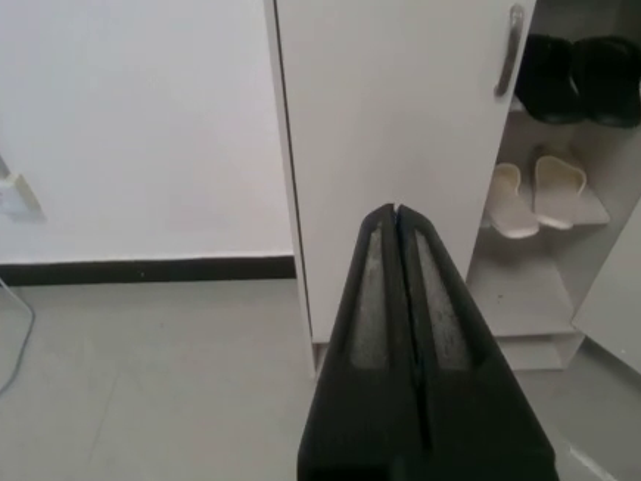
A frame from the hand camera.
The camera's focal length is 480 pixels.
From the viewpoint of this photo, the closed door at (388, 104) is 572mm away.
Of the two, the point at (344, 146) and the point at (184, 257), the one nearest the camera is the point at (344, 146).
From the look of it, the point at (165, 393) is 1074mm from the camera.
Between the point at (596, 204) and the point at (55, 233), the greater distance from the camera belongs to the point at (55, 233).
